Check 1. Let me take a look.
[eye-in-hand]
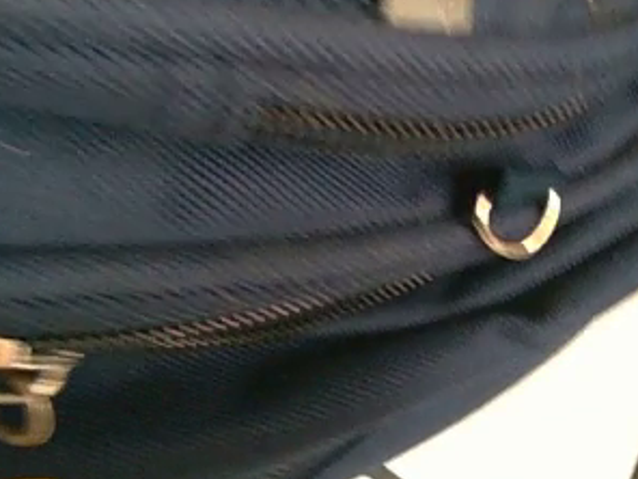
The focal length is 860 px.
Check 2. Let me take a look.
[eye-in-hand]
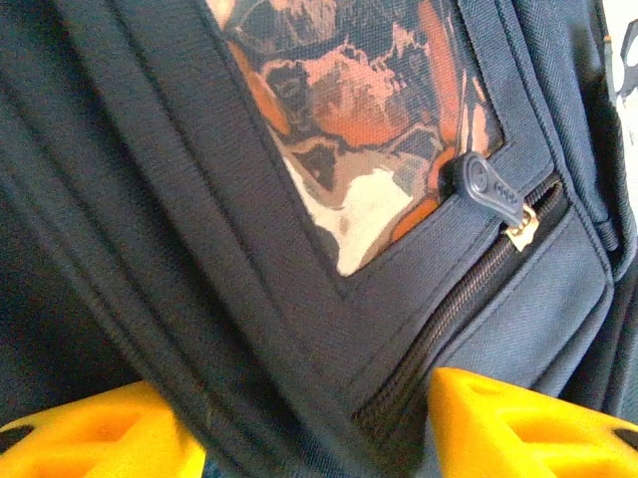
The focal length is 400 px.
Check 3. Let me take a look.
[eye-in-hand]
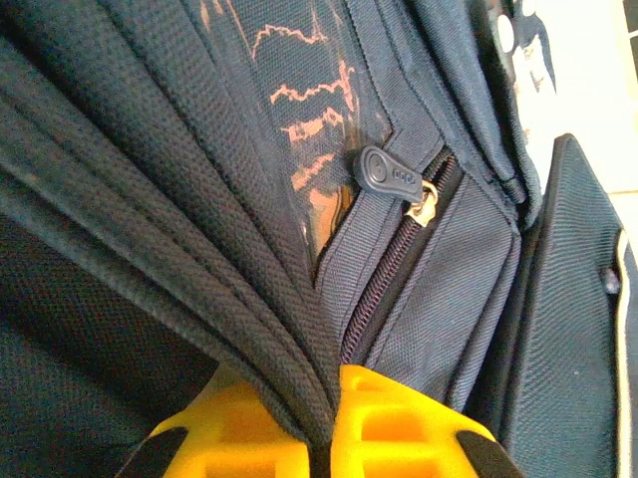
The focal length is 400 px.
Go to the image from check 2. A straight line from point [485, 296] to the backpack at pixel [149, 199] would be 9.7 centimeters long.
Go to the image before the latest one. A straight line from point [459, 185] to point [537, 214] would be 4.3 centimeters long.
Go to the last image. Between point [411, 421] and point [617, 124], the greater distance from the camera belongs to point [617, 124].
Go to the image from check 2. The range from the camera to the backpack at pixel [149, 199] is 6.5 centimeters.
